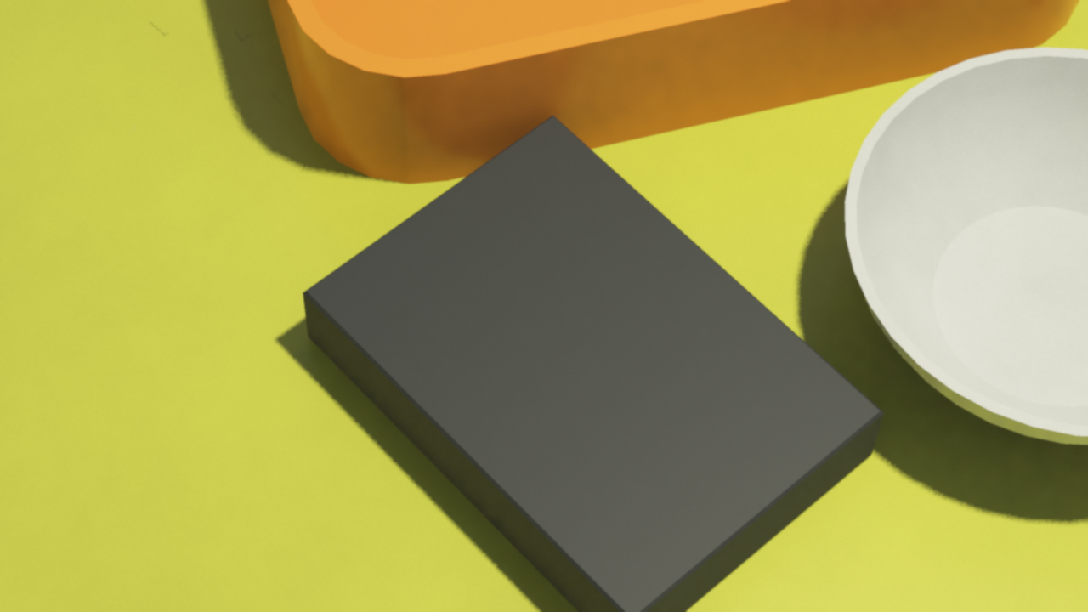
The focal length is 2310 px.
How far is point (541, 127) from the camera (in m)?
0.637
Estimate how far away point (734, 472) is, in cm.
58.0
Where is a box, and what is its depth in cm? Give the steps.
Position in the image: (591, 377)
Edge pixels: (428, 204), (763, 545)
Apparent size = √((763 − 428)² + (545 − 204)²) = 478 px
Real size ≈ 12.8 cm
Depth = focal length × real size / apparent size = 2310 × 12.8 / 478 = 61.9 cm
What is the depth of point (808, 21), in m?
0.641
